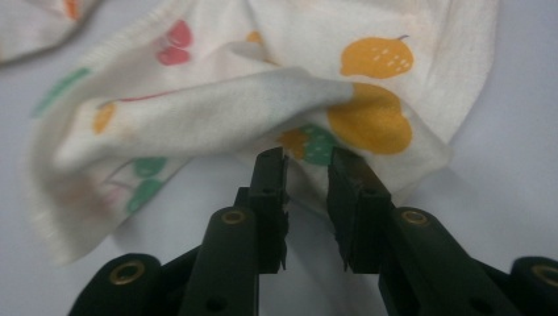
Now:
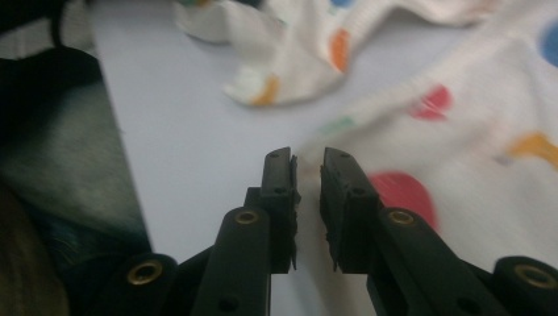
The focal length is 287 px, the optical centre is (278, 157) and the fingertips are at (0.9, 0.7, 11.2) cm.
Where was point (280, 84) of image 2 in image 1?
[2, 39]
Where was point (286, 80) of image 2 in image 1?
[6, 34]
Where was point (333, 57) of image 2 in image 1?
[65, 5]
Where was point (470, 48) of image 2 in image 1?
out of view
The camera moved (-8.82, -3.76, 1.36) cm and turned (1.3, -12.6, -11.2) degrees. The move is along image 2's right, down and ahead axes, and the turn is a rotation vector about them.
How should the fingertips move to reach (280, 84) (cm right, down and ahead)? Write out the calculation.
Same point in image 1: (2, 39)
Lens distortion: small
With the camera's turn undone = (2, 39) rotated by (-1.3, 12.6, 11.2) degrees = (127, 26)
Parallax in x = 127 − 280 = -153 px
Pixels from centre = 127 − 278 = -151 px
Depth = (focal length × move right − pixels from centre × move ahead) / parallax = (287 × (-8.82) − (-151) × 1.36) / (-153) = (-2531.34 − (-205.36)) / (-153) = -2325.98 / (-153) = 15.2 cm
Right of the camera = (x − centre x) × depth / focal length = (280 − 278) × 15.2 / 287 = 0.1 cm
Down from the camera = (y − centre y) × depth / focal length = (84 − 157) × 15.2 / 287 = -3.9 cm
Offset = (right, down, depth) − fingertips = (0.1, -3.9, 15.2) − (0.9, 0.7, 11.2) = (-0.8, -4.6, 4.0) cm
Between the fingers? no
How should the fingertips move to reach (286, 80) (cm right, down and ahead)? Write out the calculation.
Same point in image 1: (6, 34)
Lens distortion: small
With the camera's turn undone = (6, 34) rotated by (-1.3, 12.6, 11.2) degrees = (130, 22)
Parallax in x = 130 − 286 = -156 px
Pixels from centre = 130 − 278 = -148 px
Depth = (focal length × move right − pixels from centre × move ahead) / parallax = (287 × (-8.82) − (-148) × 1.36) / (-156) = (-2531.34 − (-201.28)) / (-156) = -2330.06 / (-156) = 14.9 cm
Right of the camera = (x − centre x) × depth / focal length = (286 − 278) × 14.9 / 287 = 0.4 cm
Down from the camera = (y − centre y) × depth / focal length = (80 − 157) × 14.9 / 287 = -4.0 cm
Offset = (right, down, depth) − fingertips = (0.4, -4.0, 14.9) − (0.9, 0.7, 11.2) = (-0.5, -4.7, 3.7) cm
Between the fingers? no
